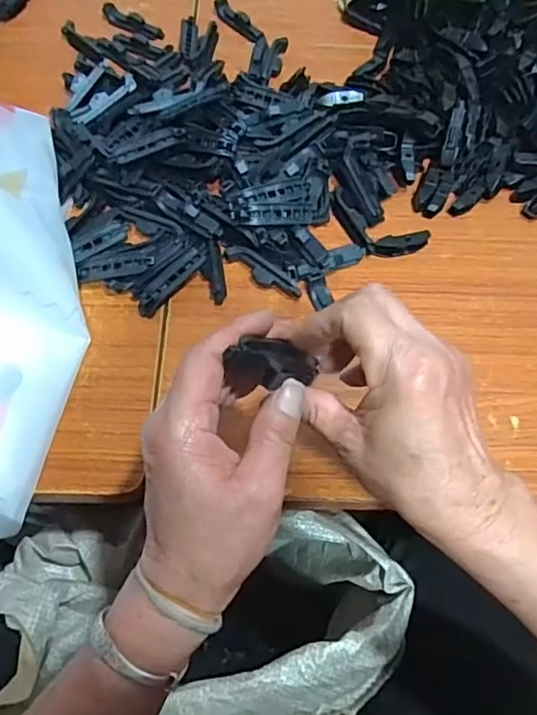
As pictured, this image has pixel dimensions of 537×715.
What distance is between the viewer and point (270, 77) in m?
0.587

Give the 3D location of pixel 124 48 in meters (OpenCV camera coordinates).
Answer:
(-0.152, -0.326, 0.595)

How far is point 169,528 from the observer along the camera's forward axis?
0.852ft

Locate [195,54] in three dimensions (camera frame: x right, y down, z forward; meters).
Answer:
(-0.077, -0.321, 0.595)

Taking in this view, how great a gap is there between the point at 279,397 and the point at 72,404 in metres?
0.217

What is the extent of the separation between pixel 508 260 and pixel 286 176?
0.212 metres

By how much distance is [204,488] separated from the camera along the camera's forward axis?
0.253 meters

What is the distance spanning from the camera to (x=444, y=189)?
0.523m

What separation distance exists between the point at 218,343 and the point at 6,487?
0.743 feet

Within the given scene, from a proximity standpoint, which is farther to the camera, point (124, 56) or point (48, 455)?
point (124, 56)

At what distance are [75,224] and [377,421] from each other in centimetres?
35.0

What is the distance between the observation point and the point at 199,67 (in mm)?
587

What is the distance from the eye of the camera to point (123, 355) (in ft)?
1.507

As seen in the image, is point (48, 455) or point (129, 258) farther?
point (129, 258)

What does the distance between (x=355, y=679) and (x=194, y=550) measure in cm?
25.8

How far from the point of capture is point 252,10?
641mm

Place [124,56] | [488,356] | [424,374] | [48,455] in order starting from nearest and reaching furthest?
[424,374] < [48,455] < [488,356] < [124,56]

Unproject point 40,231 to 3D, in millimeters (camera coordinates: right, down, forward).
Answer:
(-171, -95, 423)

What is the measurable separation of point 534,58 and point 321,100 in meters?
0.210

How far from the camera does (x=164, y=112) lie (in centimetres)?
53.2

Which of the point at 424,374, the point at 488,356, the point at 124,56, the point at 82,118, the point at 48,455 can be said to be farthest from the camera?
the point at 124,56

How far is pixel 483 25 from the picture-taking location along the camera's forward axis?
1.865 feet

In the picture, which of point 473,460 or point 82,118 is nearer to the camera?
point 473,460
